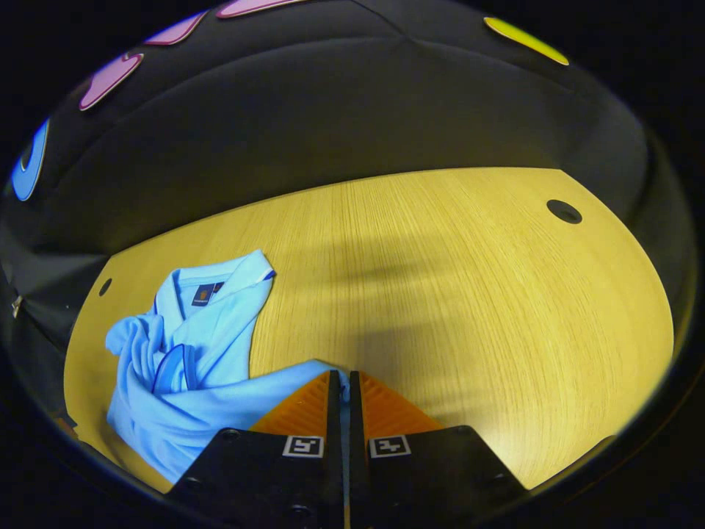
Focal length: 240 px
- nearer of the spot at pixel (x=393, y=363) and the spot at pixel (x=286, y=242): the spot at pixel (x=393, y=363)
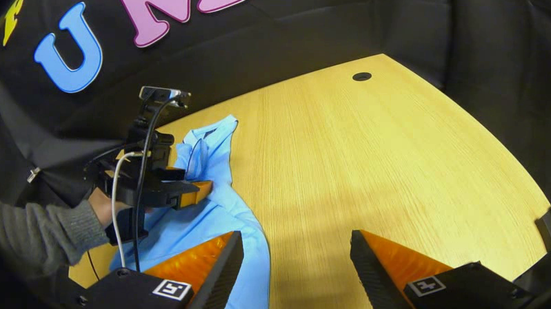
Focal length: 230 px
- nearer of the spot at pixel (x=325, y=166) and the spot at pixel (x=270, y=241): the spot at pixel (x=270, y=241)
